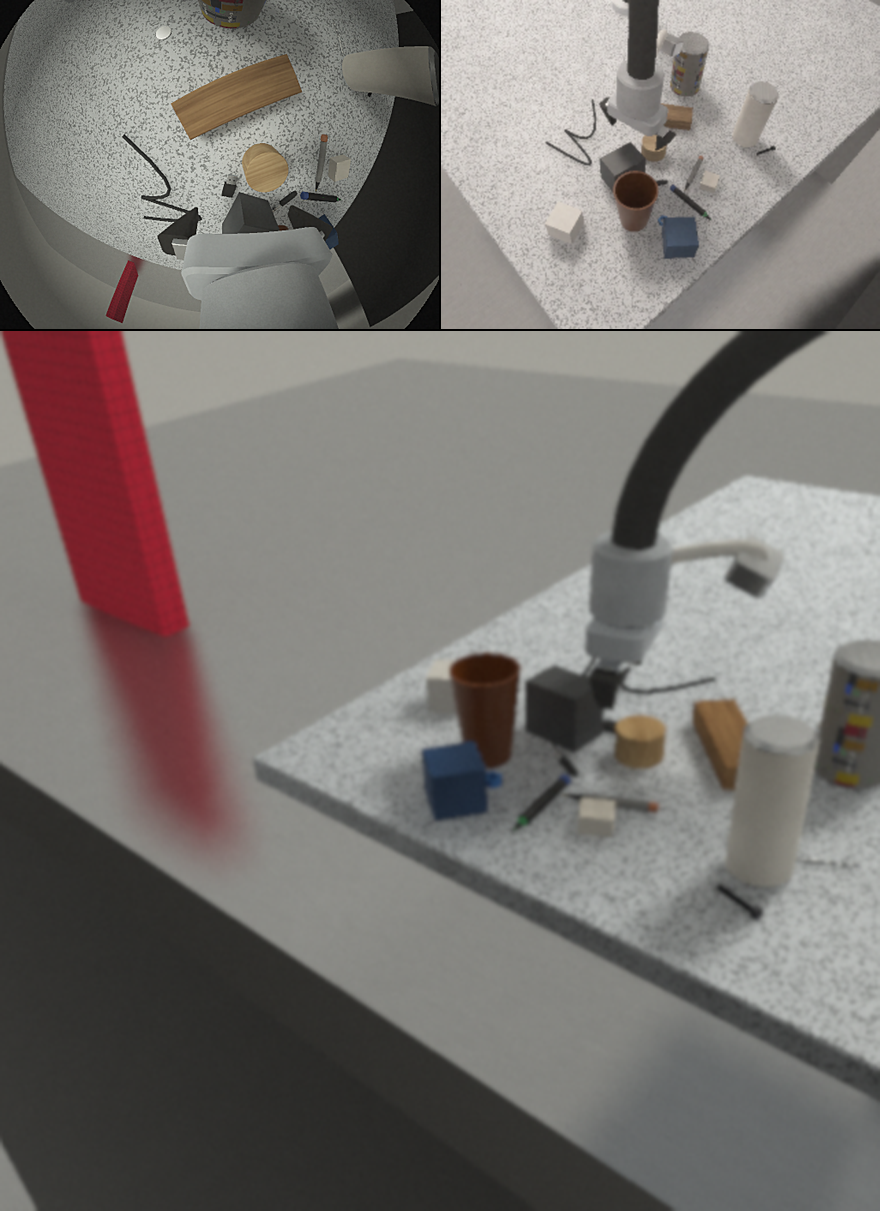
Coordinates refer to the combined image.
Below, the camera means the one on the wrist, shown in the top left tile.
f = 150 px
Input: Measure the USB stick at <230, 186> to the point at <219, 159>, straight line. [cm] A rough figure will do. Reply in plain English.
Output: The direct distance between the USB stick at <230, 186> and the point at <219, 159> works out to 4 cm.
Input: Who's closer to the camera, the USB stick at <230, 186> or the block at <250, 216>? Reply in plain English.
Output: When the USB stick at <230, 186> and the block at <250, 216> are compared by distance to the camera, the closer is the block.
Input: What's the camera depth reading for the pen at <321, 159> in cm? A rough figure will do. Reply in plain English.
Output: Relative to the camera, the pen at <321, 159> sits at a depth of 17 cm.
